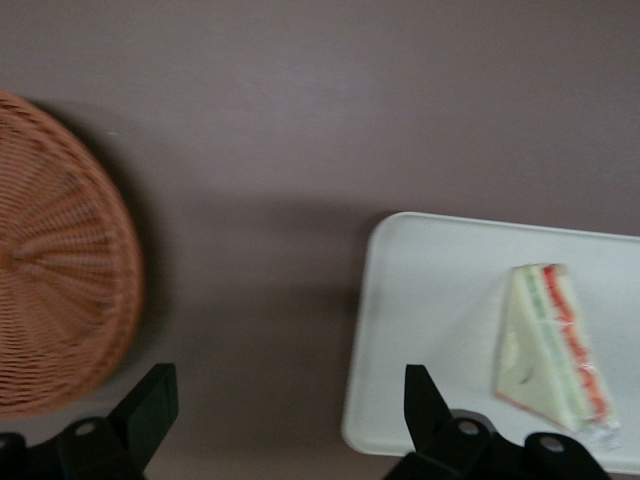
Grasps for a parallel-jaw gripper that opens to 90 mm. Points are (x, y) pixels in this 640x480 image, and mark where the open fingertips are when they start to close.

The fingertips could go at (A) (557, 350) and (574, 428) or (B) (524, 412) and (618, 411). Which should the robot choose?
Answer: B

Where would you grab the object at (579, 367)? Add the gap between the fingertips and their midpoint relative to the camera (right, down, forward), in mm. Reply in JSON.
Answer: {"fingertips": [[525, 415], [608, 364]], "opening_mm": 81, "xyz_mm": [210, 125, 332]}

